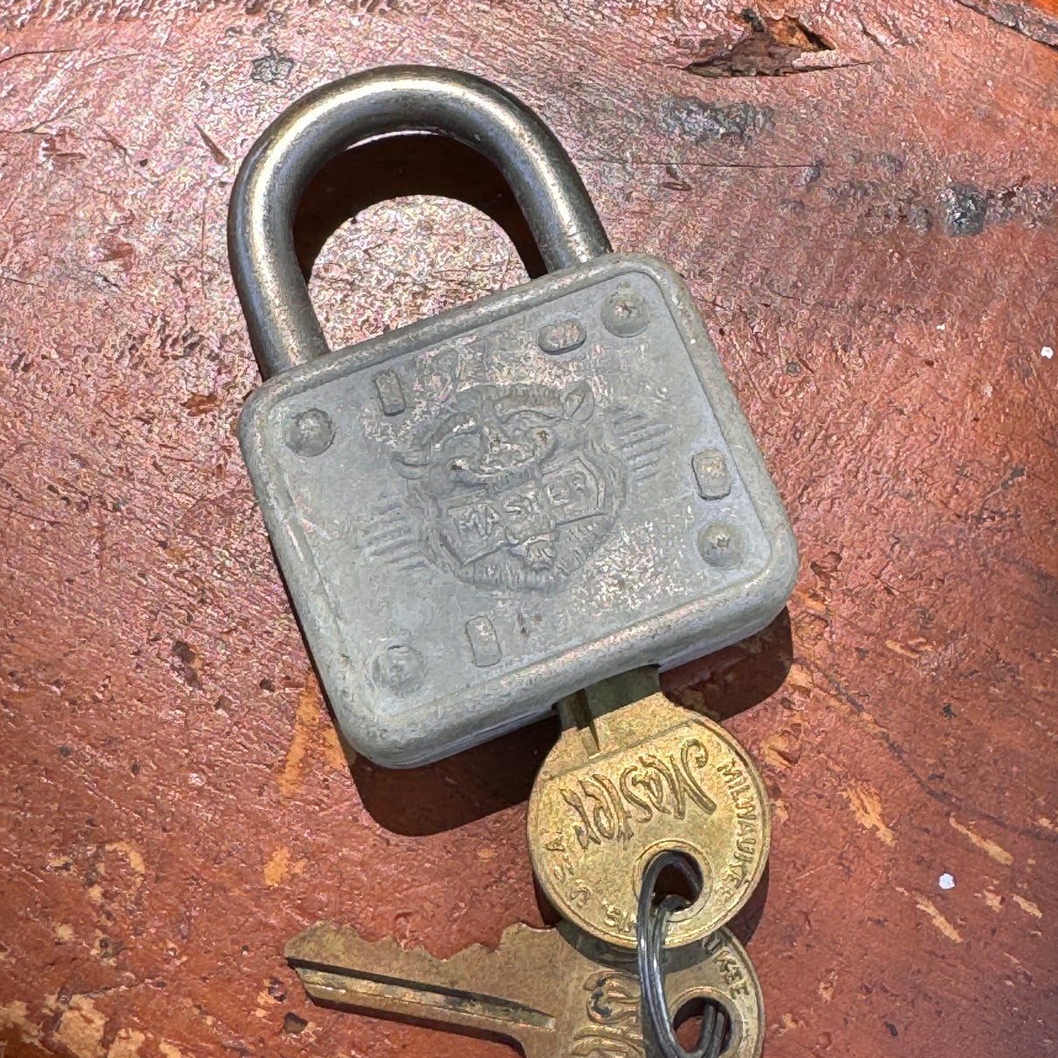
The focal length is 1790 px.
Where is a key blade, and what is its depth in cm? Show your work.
Position in the image: (421, 978)
Endpoints: (287, 955), (552, 1017)
Size in pixels = sqrt((552 - 287)^2 + (1017 - 955)^2) = 272 px
Physical size ≈ 2.8 cm
Distance from the camera = focal length * physical size / size in pixels = 1790 * 2.8 / 272 = 18.4 cm
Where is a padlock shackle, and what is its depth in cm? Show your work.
Position in the image: (357, 124)
Endpoints: (227, 243), (550, 132)
Size in pixels = sqrt((550 - 227)^2 + (243 - 132)^2) = 342 px
Physical size ≈ 3.4 cm
Distance from the camera = focal length * physical size / size in pixels = 1790 * 3.4 / 342 = 17.8 cm
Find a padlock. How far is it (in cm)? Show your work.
Position in the image: (492, 450)
Endpoints: (340, 81), (588, 684)
Size in pixels = sqrt((588 - 340)^2 + (684 - 81)^2) = 652 px
Physical size ≈ 6.3 cm
Distance from the camera = focal length * physical size / size in pixels = 1790 * 6.3 / 652 = 17.3 cm
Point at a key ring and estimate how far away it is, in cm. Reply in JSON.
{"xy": [656, 981], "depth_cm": 17.0}
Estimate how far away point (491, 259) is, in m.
0.19
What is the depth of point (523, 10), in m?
0.20
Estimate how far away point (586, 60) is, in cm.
19.8
